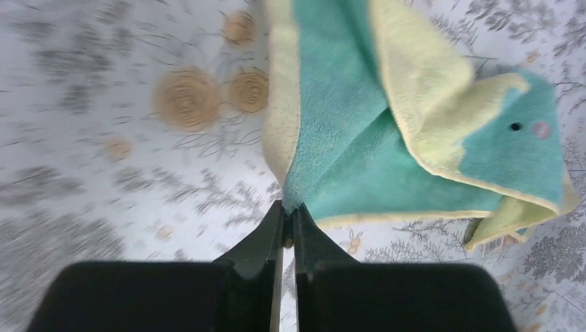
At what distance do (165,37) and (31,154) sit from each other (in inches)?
3.98

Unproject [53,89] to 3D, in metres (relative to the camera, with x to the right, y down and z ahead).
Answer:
(-0.132, -0.043, 0.161)

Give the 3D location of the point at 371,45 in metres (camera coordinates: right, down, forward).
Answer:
(0.051, -0.081, 0.194)

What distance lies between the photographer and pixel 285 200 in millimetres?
140

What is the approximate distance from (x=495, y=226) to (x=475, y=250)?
0.05 meters

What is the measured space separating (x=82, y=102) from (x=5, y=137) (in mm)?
43

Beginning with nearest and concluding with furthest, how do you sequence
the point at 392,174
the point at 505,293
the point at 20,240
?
1. the point at 20,240
2. the point at 392,174
3. the point at 505,293

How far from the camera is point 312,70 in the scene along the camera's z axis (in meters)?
0.18

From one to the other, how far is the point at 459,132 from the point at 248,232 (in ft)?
0.61

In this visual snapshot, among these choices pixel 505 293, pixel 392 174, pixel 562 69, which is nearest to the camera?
pixel 392 174

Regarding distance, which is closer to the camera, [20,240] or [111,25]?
[111,25]

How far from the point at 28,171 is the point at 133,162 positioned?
2.16 inches

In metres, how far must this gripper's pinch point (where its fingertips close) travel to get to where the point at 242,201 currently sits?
0.08

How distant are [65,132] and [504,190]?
1.062ft

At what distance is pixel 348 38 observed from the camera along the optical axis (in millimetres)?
196

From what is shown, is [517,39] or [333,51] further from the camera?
[517,39]

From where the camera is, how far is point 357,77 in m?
0.20

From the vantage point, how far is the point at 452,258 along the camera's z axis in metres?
0.33

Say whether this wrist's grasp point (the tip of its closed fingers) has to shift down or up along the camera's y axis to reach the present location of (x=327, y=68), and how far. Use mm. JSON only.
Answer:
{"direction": "up", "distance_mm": 83}

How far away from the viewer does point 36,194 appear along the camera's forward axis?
0.573 ft

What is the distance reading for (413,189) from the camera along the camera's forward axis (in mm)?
257

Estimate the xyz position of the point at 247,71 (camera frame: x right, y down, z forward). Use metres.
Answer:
(-0.030, -0.063, 0.192)

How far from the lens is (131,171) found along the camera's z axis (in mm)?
189

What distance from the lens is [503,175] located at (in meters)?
0.25

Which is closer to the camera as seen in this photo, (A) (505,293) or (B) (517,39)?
(B) (517,39)

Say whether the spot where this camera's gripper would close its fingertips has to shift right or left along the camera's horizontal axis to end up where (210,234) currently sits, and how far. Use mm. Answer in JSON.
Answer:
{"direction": "left", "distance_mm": 60}

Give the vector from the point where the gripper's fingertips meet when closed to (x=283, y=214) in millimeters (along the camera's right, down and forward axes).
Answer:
(-2, 0, -25)
